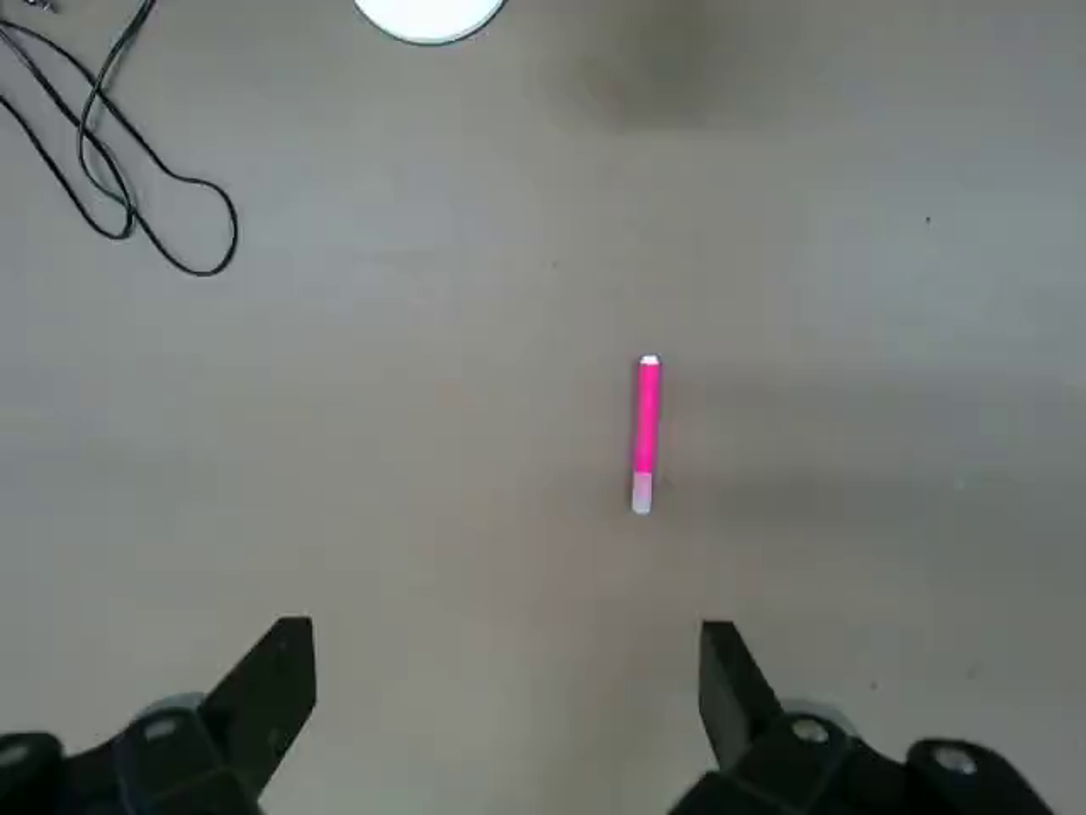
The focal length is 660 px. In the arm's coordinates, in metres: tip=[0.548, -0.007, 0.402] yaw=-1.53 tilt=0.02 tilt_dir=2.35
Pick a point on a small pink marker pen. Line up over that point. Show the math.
Small pink marker pen: at (650, 364)
Spot straight below the gripper: (551, 410)
Error right in the image ~ 0.081 m
Error up in the image ~ 0.040 m
Image right, in the arm's axes = (cos(yaw), sin(yaw)) = (cos(-1.53), sin(-1.53)) = (0.041, -0.999)
Image up, in the arm's axes = (-sin(yaw), cos(yaw)) = (0.999, 0.041)
Move = error right * image right + error up * image up = 0.081 * (0.041, -0.999) + 0.040 * (0.999, 0.041) = (0.043, -0.079) m
Target = tip + move = (0.548, -0.007) + (0.043, -0.079) = (0.591, -0.086) m
Distance to move = sqrt(0.043**2 + (-0.079)**2) = 0.090 m
Already lined up (within 0.02 m)? 0.090 >= 0.02, so no
